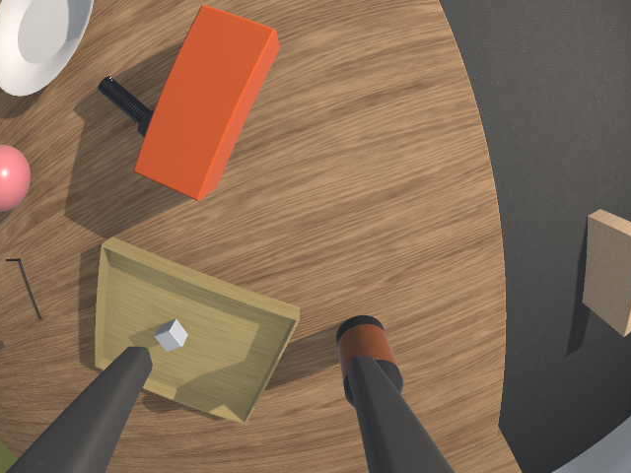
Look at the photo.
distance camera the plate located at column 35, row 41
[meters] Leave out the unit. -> 0.182
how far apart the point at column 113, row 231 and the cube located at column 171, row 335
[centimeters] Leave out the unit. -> 11.3
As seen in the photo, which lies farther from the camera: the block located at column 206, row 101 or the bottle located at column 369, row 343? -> bottle
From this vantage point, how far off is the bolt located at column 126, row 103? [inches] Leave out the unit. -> 8.0
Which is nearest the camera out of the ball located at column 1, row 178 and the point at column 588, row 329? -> ball located at column 1, row 178
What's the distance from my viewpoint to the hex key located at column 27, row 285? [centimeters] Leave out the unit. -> 26.8
